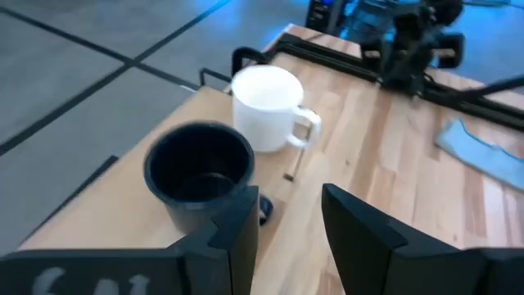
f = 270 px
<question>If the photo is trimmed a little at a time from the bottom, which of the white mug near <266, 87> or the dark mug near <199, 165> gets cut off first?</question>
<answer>The dark mug</answer>
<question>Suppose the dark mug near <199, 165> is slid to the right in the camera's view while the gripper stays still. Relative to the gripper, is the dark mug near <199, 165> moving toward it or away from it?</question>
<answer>Toward it</answer>
